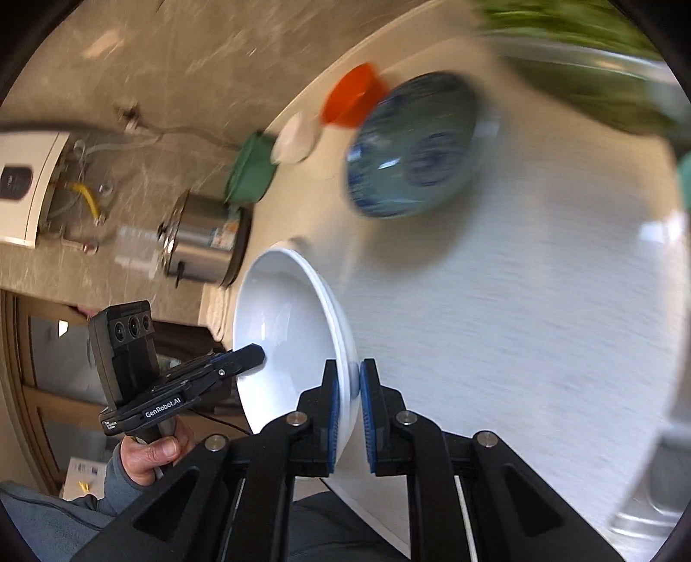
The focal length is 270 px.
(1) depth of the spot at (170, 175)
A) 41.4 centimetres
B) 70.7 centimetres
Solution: B)
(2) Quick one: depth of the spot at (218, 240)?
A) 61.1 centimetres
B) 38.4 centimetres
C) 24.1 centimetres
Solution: A)
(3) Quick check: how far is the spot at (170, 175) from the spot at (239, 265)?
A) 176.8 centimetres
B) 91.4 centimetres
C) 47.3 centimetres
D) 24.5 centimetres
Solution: C)
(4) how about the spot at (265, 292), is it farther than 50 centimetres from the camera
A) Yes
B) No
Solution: B)
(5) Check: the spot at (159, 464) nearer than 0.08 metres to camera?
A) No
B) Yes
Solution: A)
